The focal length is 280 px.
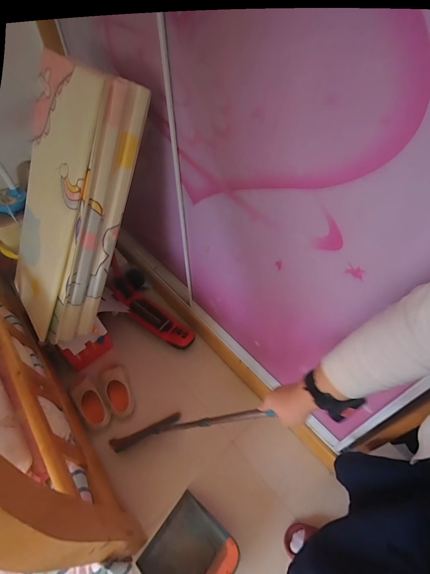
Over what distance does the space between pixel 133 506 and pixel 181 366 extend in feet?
1.76

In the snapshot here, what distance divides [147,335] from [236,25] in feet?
3.91

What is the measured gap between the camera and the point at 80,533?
483 mm

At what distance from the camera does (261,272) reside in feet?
2.83

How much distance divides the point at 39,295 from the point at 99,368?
0.43m

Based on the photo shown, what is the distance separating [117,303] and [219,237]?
29.57 inches

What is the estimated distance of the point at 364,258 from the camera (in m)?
0.54

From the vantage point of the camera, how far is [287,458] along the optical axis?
1091 millimetres

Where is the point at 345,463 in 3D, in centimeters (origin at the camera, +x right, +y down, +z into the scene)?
(37.2, 50.2, 80.1)

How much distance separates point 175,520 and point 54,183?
1.23 meters

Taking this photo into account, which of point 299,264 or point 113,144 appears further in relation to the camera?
point 113,144

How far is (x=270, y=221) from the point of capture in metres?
0.70

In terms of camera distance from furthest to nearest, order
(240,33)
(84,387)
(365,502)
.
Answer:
(84,387)
(365,502)
(240,33)

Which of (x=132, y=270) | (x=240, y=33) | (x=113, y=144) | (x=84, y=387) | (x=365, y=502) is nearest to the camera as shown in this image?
(x=240, y=33)

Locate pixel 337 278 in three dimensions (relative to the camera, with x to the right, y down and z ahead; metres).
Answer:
(0.274, -0.019, 0.628)

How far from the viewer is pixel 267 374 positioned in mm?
1122

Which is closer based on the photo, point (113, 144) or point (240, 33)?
point (240, 33)

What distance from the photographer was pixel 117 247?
5.929ft

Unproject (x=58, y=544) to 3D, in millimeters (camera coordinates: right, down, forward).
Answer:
(-230, 379, 414)

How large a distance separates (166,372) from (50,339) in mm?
503

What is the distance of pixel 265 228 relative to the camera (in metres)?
0.73

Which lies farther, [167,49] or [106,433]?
[106,433]

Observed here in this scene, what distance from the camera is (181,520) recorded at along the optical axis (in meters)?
0.98
